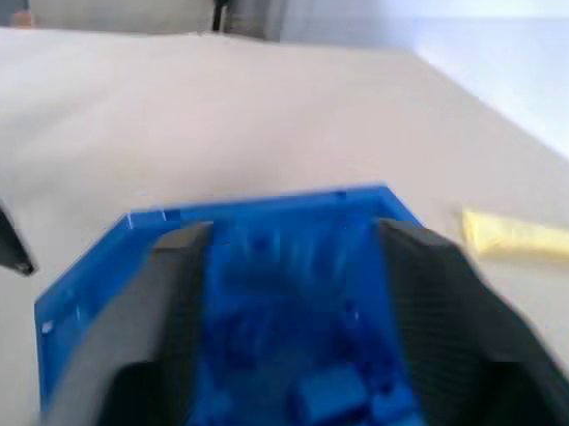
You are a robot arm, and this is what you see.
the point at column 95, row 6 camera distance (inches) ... 33
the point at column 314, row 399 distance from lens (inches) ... 7
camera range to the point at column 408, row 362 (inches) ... 3
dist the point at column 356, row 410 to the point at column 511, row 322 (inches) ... 6
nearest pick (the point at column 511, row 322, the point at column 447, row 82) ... point at column 511, row 322
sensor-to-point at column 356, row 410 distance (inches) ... 8
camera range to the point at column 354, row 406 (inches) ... 8
